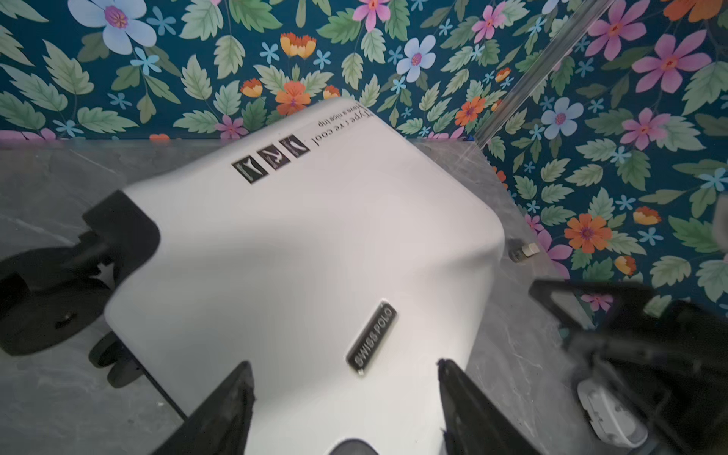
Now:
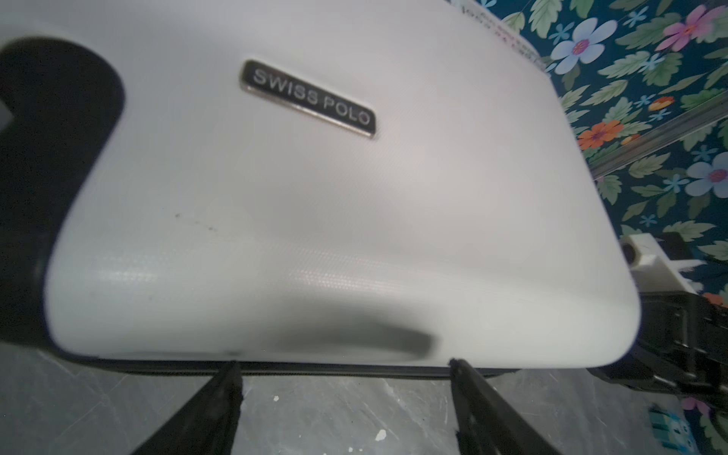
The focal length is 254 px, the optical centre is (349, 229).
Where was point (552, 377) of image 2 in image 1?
hidden
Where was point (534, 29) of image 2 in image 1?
[372, 60]
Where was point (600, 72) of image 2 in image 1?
[442, 70]
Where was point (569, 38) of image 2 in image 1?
[403, 56]
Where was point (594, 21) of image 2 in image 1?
[415, 39]
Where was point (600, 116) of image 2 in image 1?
[463, 98]
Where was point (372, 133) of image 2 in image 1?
moved
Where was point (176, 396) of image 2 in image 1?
out of view
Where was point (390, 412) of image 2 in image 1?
hidden
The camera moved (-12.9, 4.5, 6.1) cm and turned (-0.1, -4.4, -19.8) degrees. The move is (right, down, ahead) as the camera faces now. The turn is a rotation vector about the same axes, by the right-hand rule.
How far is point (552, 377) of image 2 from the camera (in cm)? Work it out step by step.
In image 1: hidden, so can't triangulate
Depth by eye ≈ 38.1 cm
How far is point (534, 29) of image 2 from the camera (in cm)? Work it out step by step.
In image 1: (372, 60)
Lens distortion: small, but non-square pixels can throw off triangulation
Depth by eye ≈ 43.4 cm
